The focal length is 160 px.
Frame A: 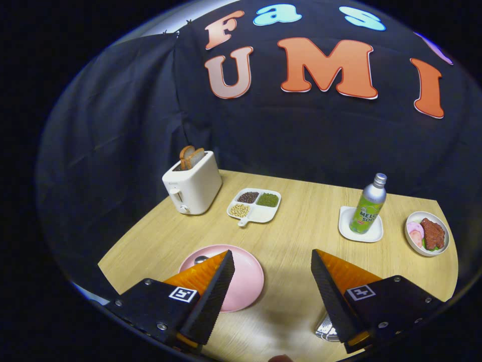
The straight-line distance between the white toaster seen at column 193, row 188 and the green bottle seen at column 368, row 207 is 487 mm.
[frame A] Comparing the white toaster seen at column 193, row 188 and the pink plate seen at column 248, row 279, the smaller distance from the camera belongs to the pink plate.
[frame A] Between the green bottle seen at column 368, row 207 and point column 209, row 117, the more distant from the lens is point column 209, row 117.
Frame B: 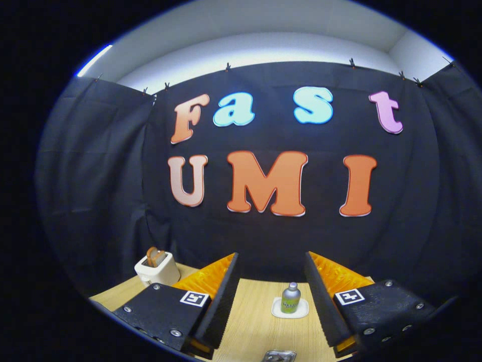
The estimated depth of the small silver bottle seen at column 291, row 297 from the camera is 357 mm.
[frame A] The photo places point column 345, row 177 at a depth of 582 mm.
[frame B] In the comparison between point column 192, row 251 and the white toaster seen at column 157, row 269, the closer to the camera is the white toaster seen at column 157, row 269.
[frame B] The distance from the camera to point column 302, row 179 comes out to 625 mm.
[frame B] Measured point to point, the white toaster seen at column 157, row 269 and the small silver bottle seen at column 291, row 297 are 496 mm apart.
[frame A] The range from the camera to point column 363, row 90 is 346 mm.
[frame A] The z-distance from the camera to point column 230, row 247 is 367 mm.
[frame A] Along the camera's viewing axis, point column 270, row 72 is 504 mm out.
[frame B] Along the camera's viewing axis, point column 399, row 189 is 450 mm out.
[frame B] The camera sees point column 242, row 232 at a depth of 751 mm.
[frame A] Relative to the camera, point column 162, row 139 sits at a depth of 881 mm.
